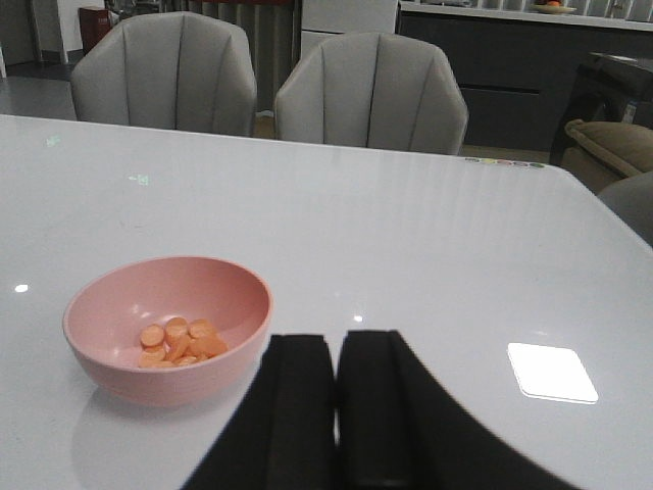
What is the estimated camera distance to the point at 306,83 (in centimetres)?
127.7

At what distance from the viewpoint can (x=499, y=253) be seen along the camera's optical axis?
57.9 centimetres

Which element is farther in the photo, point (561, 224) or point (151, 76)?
point (151, 76)

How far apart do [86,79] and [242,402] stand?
4.580 ft

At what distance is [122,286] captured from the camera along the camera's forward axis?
37.0 centimetres

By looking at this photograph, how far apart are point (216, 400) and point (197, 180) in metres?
0.427

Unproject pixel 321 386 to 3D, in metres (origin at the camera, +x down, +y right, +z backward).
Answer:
(0.030, 0.000, -0.098)

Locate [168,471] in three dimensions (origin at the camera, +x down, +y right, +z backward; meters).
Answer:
(0.138, -0.090, -0.295)

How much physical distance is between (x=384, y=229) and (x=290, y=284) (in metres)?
0.175

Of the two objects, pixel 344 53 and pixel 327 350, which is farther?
pixel 344 53

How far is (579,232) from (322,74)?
838mm

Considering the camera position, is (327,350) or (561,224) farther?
(561,224)

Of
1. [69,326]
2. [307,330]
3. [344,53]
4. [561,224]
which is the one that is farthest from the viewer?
[344,53]

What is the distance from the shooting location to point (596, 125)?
1.577m

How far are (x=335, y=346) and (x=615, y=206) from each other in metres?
0.552

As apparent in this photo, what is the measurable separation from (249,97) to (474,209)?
0.772 m

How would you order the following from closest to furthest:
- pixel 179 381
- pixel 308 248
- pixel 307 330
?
pixel 179 381 → pixel 307 330 → pixel 308 248

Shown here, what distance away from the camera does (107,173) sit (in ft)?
2.344

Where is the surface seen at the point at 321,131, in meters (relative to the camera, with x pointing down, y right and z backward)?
(-0.269, -0.004, -1.324)

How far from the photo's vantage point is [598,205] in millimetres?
743

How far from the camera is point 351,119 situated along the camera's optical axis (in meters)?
1.339

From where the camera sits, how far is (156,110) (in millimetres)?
1395

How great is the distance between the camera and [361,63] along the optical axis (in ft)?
4.340
